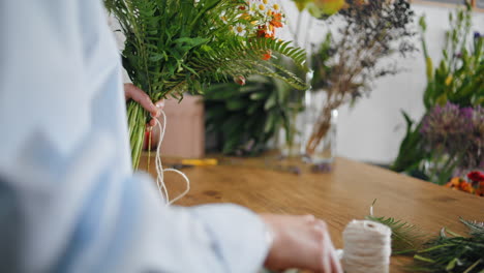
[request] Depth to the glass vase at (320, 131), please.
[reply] 118.1 cm
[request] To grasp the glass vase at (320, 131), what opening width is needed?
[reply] 8.2 cm
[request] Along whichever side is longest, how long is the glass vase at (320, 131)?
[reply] 20.0 cm
